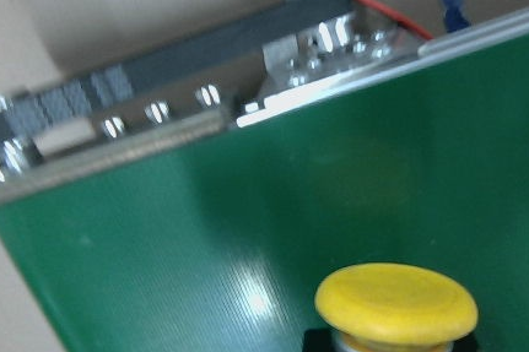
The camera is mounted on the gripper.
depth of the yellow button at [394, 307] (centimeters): 13.6
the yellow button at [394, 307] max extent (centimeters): 4.0
